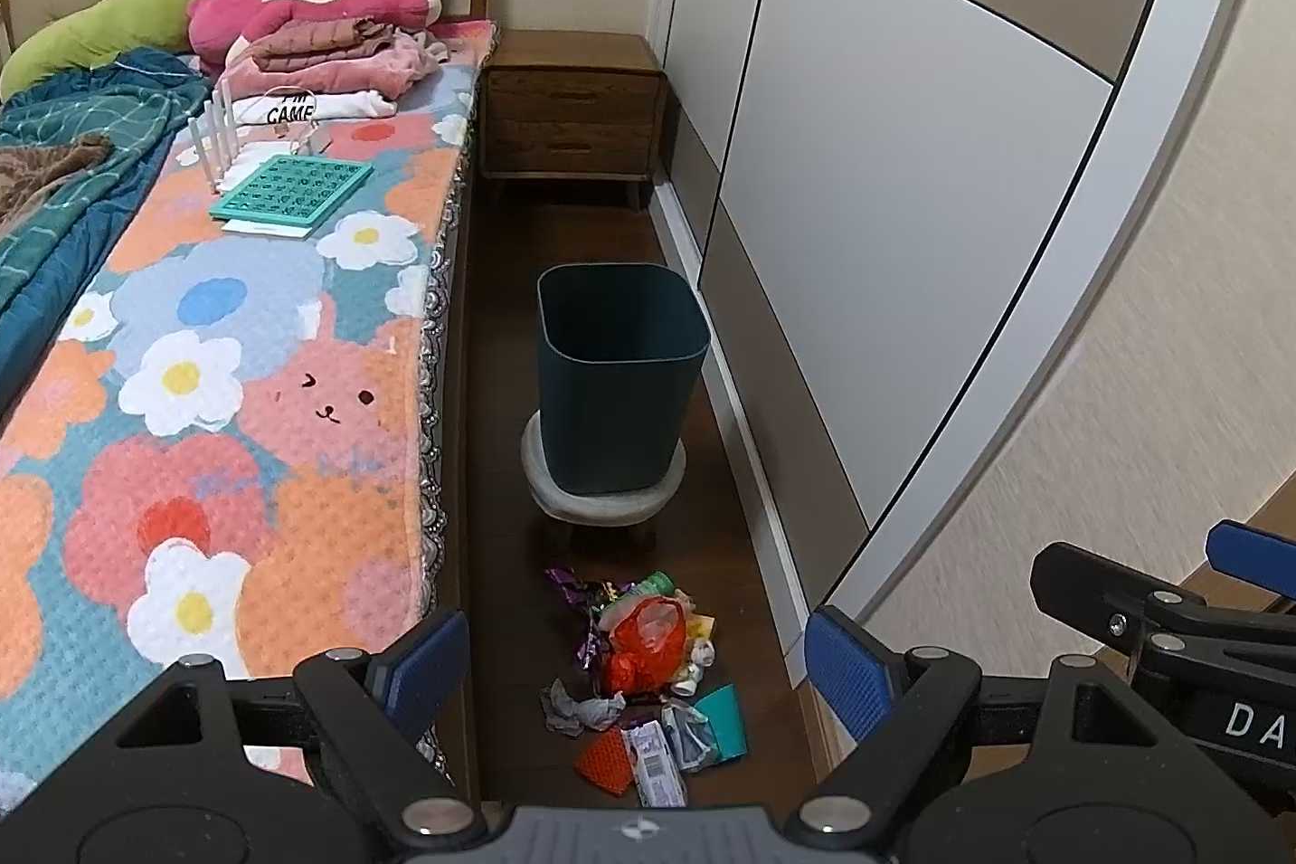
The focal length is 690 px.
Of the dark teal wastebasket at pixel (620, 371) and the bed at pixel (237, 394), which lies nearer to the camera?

bed

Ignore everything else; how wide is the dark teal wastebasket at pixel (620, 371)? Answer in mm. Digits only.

209

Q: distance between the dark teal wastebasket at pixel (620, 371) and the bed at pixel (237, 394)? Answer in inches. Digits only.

18.0

